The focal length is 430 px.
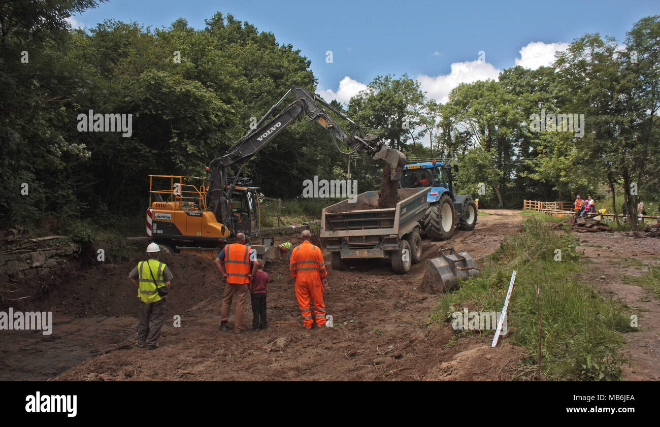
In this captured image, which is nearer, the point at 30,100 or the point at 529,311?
the point at 529,311

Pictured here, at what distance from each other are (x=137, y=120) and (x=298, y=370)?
1337cm

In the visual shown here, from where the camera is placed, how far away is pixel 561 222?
49.1 ft

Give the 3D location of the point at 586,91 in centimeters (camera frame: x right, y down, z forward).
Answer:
(873, -414, 1466)

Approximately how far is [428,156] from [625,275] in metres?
44.8

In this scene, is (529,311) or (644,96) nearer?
(529,311)

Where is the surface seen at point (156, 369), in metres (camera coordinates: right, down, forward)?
(-2.18, 1.95, 5.39)

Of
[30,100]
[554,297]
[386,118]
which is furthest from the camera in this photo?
[386,118]

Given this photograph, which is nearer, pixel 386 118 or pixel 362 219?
pixel 362 219

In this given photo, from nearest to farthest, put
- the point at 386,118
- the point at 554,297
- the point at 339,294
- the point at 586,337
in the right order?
the point at 586,337
the point at 554,297
the point at 339,294
the point at 386,118

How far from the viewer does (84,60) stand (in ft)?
55.2

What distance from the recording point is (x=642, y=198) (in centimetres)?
1486

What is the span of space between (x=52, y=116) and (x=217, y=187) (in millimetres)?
4577

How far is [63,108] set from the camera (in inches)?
342

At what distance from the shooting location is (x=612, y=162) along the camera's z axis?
1427cm

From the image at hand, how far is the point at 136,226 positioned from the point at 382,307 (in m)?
10.6

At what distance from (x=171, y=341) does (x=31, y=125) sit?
4.61 meters

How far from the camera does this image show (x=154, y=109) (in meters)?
15.2

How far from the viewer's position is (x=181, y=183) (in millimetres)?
15688

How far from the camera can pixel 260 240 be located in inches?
542

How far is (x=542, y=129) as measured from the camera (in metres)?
37.5

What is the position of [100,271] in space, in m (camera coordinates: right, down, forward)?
(-5.32, 1.34, 10.00)

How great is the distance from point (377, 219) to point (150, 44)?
14.1 m
